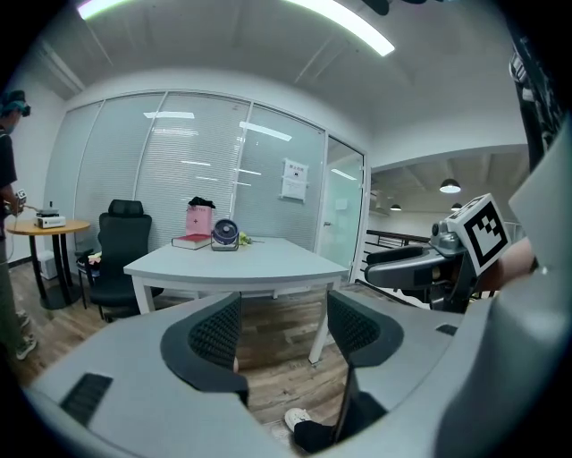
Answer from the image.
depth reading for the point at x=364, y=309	0.2 ft
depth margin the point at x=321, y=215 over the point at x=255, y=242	2.3 ft
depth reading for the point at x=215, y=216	4.3 ft
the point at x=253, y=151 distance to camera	4.6 ft
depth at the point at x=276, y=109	4.6 ft
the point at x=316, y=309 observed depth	4.8 ft
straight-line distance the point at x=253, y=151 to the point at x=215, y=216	2.8 ft
